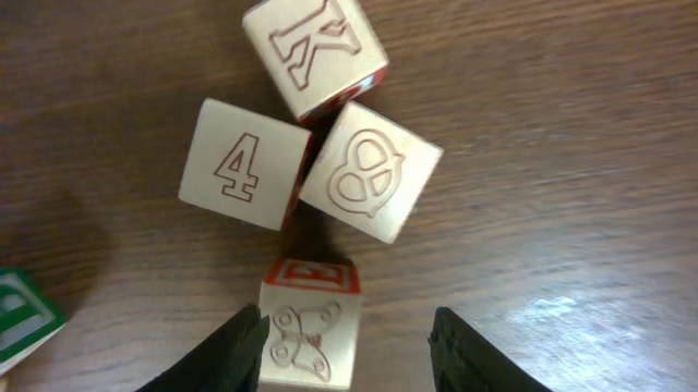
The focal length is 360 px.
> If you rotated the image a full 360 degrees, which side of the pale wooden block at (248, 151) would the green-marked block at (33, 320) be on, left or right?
left
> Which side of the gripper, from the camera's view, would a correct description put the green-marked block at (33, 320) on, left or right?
left
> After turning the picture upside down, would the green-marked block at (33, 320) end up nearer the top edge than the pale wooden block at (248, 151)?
yes
